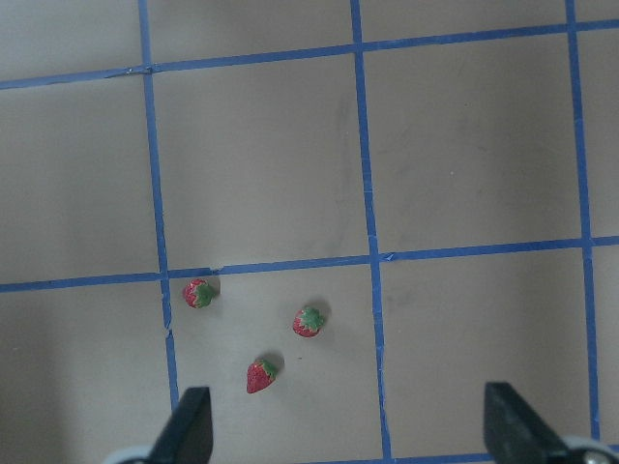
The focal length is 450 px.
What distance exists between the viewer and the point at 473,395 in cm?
51.4

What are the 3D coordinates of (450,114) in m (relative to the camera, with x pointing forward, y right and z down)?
(0.503, 0.157, -0.134)

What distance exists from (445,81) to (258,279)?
0.308m

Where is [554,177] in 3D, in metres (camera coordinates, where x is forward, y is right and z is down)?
(0.501, 0.273, -0.063)

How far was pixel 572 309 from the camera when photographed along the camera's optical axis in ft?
1.660

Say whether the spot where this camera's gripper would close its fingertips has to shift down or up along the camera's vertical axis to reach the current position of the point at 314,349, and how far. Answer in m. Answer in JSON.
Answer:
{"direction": "down", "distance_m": 0.076}

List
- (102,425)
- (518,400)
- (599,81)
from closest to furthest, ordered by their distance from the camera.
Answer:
(518,400)
(599,81)
(102,425)

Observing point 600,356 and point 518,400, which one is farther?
point 600,356

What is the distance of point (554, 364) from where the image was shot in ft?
1.670

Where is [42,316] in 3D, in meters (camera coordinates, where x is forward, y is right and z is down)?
(0.529, -0.318, 0.098)

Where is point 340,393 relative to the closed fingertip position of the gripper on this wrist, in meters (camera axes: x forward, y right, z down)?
(0.360, 0.023, 0.128)

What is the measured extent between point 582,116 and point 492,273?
20.1cm

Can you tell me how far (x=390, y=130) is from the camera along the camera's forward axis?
0.507m

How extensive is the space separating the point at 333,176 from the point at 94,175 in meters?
0.278

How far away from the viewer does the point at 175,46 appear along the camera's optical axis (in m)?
0.512

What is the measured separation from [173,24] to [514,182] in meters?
0.426

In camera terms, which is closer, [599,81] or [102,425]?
[599,81]

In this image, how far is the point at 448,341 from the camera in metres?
0.513

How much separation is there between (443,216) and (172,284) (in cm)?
32.2

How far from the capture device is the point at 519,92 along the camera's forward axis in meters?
0.499

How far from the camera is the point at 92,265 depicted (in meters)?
0.525

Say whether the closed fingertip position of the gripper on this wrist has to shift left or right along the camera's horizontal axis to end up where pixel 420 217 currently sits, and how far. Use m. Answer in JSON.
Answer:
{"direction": "right", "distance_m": 0.112}

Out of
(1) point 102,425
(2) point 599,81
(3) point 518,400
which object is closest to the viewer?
(3) point 518,400

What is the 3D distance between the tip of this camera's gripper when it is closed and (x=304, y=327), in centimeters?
33.5

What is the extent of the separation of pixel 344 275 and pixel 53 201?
0.351 metres

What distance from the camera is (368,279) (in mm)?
514

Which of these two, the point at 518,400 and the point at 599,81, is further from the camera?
the point at 599,81
